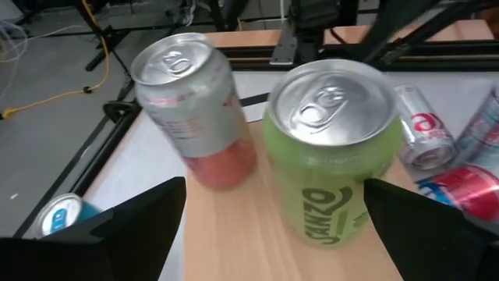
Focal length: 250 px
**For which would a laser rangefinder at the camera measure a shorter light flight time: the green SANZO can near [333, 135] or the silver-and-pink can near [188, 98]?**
the green SANZO can

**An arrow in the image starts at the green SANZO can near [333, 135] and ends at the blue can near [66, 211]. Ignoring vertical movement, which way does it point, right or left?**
left

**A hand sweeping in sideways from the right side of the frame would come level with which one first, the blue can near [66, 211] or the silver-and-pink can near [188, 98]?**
the silver-and-pink can

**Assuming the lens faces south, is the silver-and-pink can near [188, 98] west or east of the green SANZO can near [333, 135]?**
east

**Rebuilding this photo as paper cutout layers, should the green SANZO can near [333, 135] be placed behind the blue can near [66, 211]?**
no

